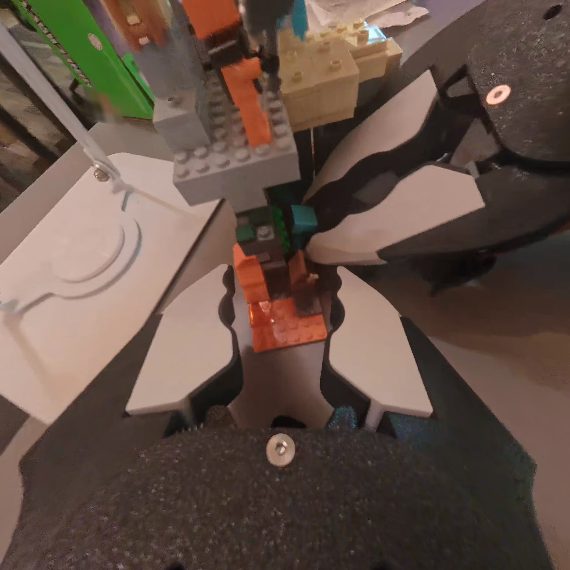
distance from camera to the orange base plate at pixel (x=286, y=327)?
15.7 cm
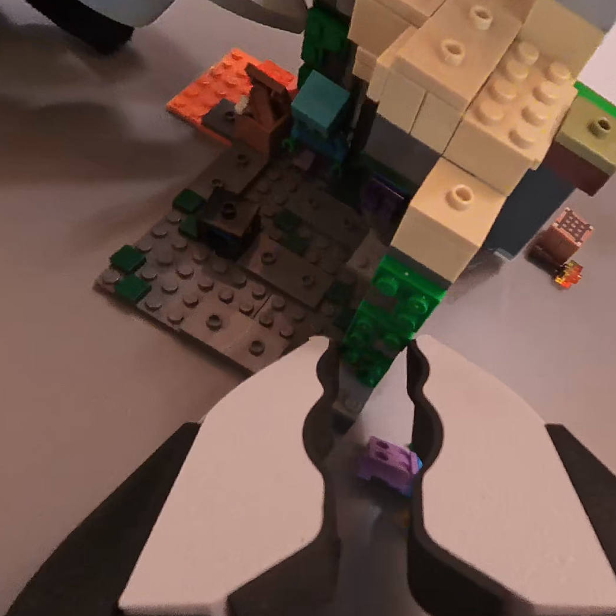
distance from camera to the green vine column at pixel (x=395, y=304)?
11.5 cm
